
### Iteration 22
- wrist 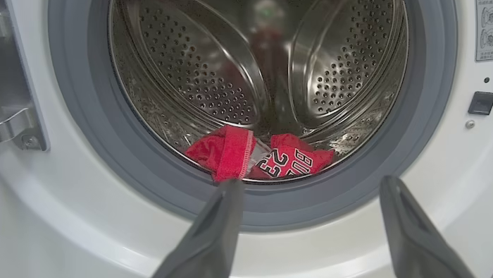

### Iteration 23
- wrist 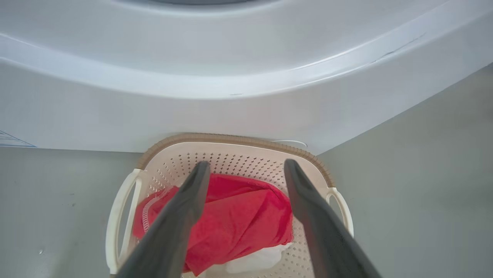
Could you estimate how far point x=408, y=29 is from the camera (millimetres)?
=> Approximately 148 mm.
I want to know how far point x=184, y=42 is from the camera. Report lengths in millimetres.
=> Approximately 165 mm.
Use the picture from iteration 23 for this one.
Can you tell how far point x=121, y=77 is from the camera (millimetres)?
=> Approximately 180 mm.
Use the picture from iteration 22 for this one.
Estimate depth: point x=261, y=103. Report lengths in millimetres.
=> Approximately 684 mm.
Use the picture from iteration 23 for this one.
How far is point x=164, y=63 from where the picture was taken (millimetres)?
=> Approximately 179 mm.
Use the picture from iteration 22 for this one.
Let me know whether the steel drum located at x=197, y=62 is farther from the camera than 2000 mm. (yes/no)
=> No.
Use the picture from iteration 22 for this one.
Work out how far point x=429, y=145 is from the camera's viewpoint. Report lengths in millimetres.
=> Approximately 319 mm.
